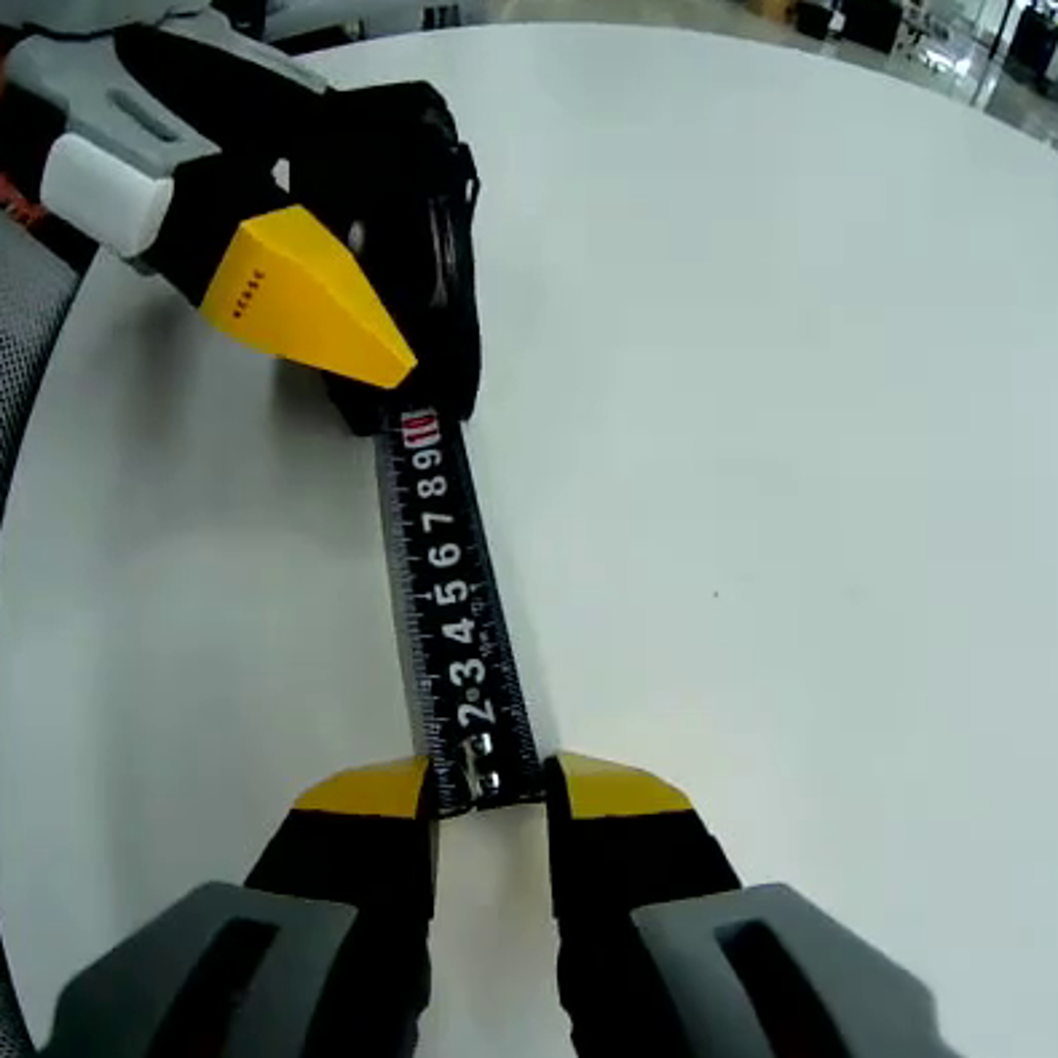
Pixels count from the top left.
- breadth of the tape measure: 0.02 metres
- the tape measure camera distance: 0.12 metres
